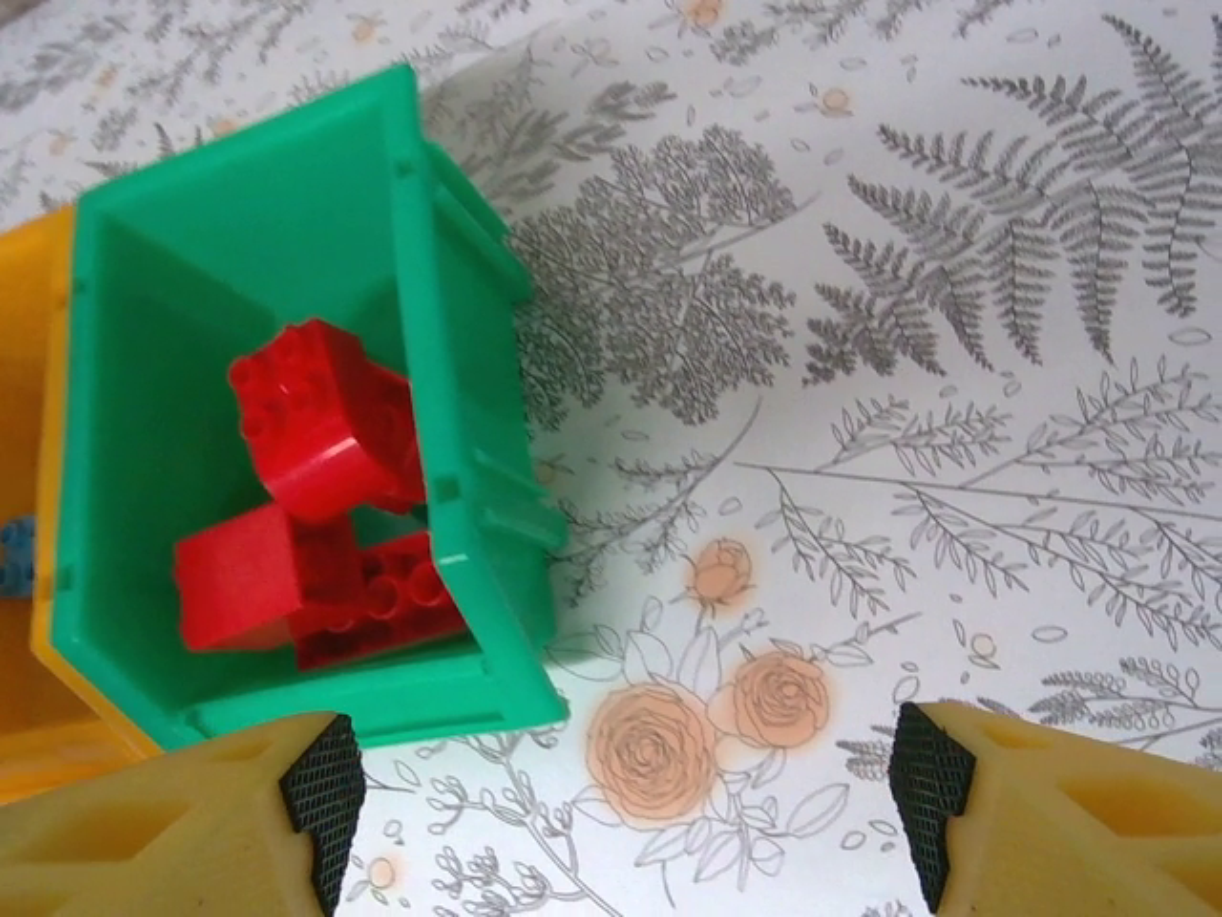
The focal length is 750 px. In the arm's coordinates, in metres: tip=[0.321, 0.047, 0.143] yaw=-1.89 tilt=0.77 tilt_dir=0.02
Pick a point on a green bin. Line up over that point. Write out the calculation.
Green bin: pixel (459, 402)
Going straight down, the gripper lands at: (764, 699)
Offset right in the image ≈ -0.057 m
Offset up in the image ≈ 0.072 m
Image right, in the arm's axes = (cos(yaw), sin(yaw)) = (cos(-1.89), sin(-1.89)) = (-0.314, -0.949)
Image up, in the arm's axes = (-sin(yaw), cos(yaw)) = (0.949, -0.314)
Move = offset right × image right + offset up × image up = -0.057 × (-0.314, -0.949) + 0.072 × (0.949, -0.314) = (0.086, 0.031) m
Target = tip + move = (0.321, 0.047) + (0.086, 0.031) = (0.407, 0.078) m
Distance to move = √(0.086² + 0.031²) = 0.091 m
Lined up to begin with (within 0.02 m)? 0.091 ≥ 0.02, so no
